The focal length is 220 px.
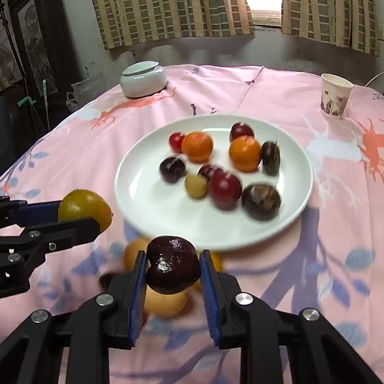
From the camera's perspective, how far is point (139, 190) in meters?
0.298

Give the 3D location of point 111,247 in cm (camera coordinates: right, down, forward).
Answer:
(-9.4, 6.5, 24.6)

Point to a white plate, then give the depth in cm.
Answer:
(142, 210), 26.9 cm

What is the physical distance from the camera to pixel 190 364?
5.84 inches

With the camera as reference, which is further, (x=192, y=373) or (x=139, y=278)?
(x=192, y=373)

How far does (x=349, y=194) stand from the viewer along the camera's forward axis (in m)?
0.247

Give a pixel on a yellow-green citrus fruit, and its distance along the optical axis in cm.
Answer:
(83,209), 14.2 cm

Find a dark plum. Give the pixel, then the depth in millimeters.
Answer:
(173, 268), 109 millimeters

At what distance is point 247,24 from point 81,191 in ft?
3.746

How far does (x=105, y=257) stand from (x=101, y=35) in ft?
4.800

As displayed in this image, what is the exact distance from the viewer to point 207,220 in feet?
0.828

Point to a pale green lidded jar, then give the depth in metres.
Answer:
[144,79], 0.551 metres

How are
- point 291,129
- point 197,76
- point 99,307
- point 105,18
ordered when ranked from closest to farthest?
point 99,307, point 291,129, point 197,76, point 105,18

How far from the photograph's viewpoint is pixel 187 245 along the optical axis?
0.402ft

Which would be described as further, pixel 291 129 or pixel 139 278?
pixel 291 129

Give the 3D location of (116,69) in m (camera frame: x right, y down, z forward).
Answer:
(-0.518, -0.876, 1.348)

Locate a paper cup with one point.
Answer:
[336, 96]

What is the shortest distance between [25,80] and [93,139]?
5.916 feet

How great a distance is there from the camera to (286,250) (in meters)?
0.215

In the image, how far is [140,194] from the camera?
292mm

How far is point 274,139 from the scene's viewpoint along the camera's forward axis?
32.1cm

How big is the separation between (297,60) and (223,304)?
3.969 ft
